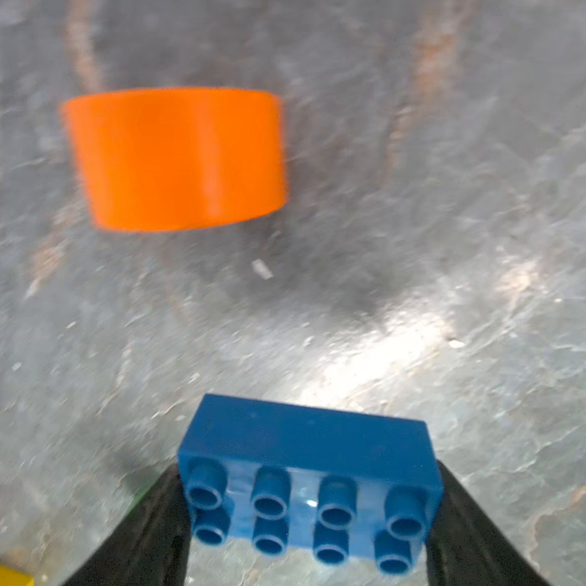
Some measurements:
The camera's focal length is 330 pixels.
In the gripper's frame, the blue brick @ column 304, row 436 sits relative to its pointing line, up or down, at 2.0 cm up.
